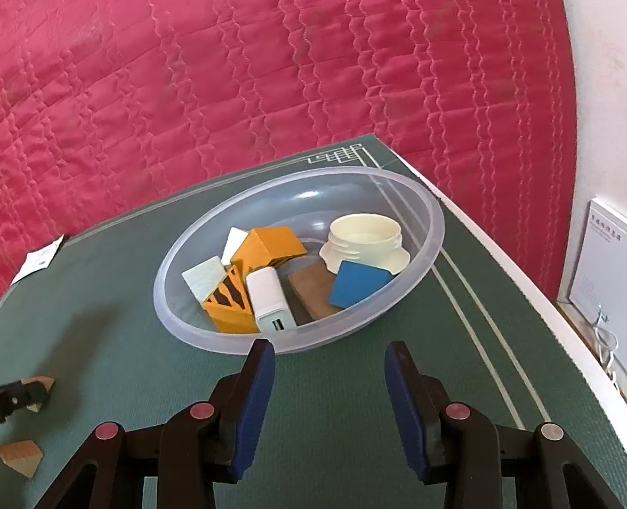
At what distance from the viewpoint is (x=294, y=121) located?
51.0 cm

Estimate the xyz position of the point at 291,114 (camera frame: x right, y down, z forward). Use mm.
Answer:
(-37, -228, 504)

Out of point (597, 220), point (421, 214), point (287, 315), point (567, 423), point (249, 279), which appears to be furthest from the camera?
point (597, 220)

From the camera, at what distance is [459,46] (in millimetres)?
445

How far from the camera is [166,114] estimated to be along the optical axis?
47.9cm

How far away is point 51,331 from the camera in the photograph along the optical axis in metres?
0.286

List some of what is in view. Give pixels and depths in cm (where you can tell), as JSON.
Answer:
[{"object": "clear bowl", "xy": [199, 322]}, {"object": "green counter", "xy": [337, 487], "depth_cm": 11.9}]

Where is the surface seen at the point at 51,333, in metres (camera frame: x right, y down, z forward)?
(-0.303, 0.088, 0.281)

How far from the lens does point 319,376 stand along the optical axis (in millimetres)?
176

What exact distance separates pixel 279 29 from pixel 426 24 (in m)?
0.243

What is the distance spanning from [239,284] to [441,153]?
1.566 ft

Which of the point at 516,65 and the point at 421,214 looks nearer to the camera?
the point at 421,214

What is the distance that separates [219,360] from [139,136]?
466 mm

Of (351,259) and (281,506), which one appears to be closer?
(281,506)

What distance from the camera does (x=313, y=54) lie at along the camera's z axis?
45.2 cm

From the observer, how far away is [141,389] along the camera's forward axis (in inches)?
7.62

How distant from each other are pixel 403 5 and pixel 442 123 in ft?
0.731

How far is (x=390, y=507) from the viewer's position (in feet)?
0.346
